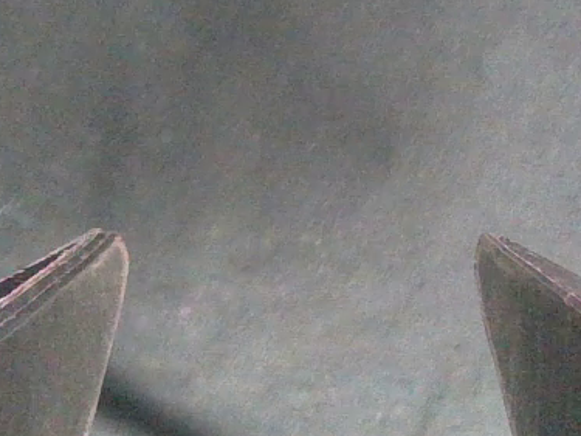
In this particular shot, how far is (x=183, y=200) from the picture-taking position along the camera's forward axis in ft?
0.554

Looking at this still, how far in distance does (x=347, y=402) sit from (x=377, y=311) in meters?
0.037

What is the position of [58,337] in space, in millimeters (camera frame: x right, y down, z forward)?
(-42, 21, 113)

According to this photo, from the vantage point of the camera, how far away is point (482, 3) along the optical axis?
0.162 meters

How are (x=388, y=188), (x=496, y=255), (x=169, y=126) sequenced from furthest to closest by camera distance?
(x=388, y=188) > (x=169, y=126) > (x=496, y=255)

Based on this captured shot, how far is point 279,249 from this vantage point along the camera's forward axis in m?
0.182

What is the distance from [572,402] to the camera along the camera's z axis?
0.098 meters

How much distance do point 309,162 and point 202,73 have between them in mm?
39

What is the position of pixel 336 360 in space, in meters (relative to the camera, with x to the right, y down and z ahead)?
(0.016, 0.047, 0.205)

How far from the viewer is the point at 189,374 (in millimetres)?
195

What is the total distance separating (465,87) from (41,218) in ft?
0.402

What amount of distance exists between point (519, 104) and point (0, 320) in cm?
14.9

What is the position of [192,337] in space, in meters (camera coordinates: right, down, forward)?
(-0.030, 0.036, 0.189)

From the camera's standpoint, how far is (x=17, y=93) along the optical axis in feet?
0.484

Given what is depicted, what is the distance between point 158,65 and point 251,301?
0.249 ft

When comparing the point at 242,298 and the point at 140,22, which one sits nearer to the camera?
the point at 140,22

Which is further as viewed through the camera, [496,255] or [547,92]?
[547,92]

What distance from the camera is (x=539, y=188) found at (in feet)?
0.635

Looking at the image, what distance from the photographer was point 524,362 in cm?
11.9

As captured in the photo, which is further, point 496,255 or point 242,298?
point 242,298

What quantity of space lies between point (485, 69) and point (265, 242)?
8.1 cm

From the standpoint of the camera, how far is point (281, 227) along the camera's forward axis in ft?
0.587

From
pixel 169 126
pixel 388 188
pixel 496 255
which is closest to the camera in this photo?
pixel 496 255
